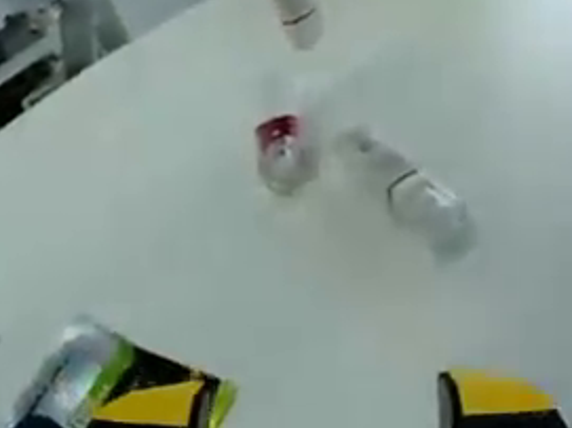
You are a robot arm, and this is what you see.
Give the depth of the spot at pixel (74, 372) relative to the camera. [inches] around 10.5 in
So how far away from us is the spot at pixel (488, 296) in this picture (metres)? around 0.215 m
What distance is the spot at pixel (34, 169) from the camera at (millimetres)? around 602 mm
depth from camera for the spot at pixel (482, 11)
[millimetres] around 505 mm
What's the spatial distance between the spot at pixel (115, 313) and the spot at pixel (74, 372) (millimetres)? around 55 mm
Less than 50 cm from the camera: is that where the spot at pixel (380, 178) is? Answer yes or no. yes
